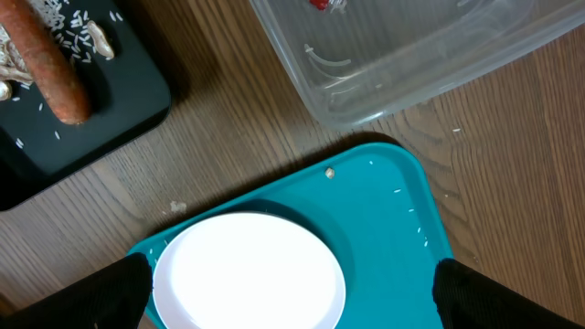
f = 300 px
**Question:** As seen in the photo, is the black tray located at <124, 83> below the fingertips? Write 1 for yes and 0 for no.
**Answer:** 0

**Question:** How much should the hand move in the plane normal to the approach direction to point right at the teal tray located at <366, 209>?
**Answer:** 7.0 cm right / 9.0 cm down

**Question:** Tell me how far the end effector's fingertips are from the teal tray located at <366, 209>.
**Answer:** 20.1 cm

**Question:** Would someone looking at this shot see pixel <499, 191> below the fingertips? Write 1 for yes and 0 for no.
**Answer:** 0

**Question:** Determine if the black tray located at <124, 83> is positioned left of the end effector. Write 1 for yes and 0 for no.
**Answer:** 1

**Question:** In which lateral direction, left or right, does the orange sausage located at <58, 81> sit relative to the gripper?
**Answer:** left

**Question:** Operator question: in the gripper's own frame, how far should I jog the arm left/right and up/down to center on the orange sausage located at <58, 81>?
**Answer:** 17.3 cm left / 3.3 cm up

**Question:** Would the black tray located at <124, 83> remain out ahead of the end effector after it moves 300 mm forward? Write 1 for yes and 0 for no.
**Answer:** 0

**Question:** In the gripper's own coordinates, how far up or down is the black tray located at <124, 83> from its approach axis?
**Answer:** 2.7 cm up

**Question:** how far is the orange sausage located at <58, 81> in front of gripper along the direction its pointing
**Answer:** 14.9 cm

